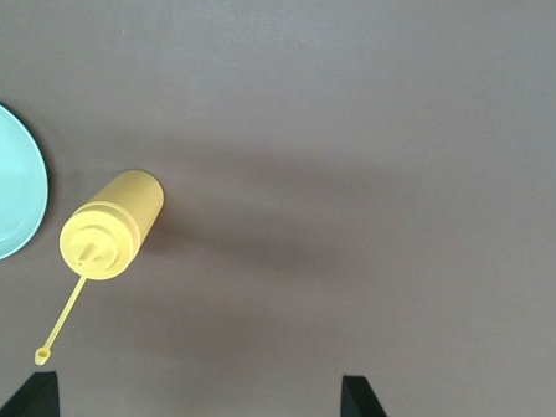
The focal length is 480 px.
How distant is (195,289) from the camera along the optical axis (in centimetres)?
57.9

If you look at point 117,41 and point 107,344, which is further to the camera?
point 107,344

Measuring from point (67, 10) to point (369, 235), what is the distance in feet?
1.359

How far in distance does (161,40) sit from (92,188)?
183 millimetres

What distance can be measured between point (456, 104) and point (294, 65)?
0.183m

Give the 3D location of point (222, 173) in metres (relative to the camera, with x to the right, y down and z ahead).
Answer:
(-0.063, -0.040, 0.542)

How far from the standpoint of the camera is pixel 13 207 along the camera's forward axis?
0.529 m

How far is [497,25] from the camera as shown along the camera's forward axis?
0.523 metres

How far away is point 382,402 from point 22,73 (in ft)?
1.953

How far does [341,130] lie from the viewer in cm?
53.9

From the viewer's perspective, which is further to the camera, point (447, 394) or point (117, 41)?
point (447, 394)

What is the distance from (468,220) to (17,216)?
0.525 m

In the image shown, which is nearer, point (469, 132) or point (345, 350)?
point (469, 132)

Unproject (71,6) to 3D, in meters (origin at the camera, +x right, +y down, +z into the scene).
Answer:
(-0.215, -0.211, 0.482)

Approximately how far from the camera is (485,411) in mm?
658

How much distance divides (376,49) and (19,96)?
1.280ft

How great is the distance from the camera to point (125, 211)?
39.0cm

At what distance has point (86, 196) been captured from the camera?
0.538m

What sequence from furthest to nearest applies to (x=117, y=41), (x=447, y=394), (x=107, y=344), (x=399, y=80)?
1. (x=447, y=394)
2. (x=107, y=344)
3. (x=399, y=80)
4. (x=117, y=41)

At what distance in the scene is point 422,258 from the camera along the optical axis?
58.9 centimetres

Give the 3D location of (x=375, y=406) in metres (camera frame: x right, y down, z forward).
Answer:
(0.026, 0.053, 0.130)

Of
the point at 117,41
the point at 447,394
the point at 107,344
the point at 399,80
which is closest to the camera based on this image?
the point at 117,41

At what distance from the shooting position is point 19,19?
0.481 metres
